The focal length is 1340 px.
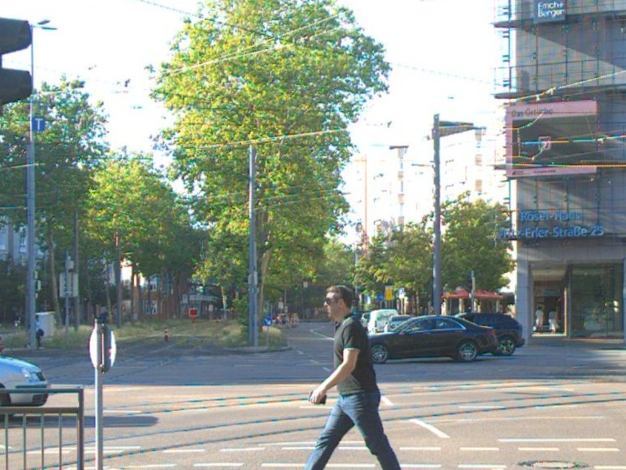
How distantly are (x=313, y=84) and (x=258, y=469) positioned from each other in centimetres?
5387

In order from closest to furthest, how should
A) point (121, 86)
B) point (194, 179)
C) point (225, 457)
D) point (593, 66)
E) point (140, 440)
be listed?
point (225, 457), point (140, 440), point (121, 86), point (593, 66), point (194, 179)

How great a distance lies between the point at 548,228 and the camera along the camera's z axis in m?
63.8

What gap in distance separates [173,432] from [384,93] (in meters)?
57.4

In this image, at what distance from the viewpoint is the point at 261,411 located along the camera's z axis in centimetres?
2196

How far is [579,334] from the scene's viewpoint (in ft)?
236

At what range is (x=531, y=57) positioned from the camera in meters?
64.8

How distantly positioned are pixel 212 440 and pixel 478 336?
1112 inches

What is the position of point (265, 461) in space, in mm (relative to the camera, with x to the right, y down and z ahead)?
(-511, 2305, 14325)

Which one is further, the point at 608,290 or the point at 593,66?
the point at 608,290

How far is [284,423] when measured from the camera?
1969 centimetres

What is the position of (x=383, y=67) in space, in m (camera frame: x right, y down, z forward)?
(3.96, -8.87, 75.44)

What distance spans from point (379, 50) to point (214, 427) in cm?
5644

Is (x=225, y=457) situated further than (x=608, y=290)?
No

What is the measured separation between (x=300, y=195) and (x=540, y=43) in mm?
18175

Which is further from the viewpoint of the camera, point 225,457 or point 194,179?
point 194,179

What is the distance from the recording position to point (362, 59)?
7351 centimetres

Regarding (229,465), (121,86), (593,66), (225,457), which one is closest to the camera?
(229,465)

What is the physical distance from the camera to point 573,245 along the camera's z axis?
63.3 m

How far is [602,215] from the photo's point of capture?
62911 millimetres

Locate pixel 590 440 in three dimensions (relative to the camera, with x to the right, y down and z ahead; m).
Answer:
(3.49, 2.45, 16.60)

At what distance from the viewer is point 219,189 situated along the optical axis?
7835 centimetres

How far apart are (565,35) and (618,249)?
10.2m
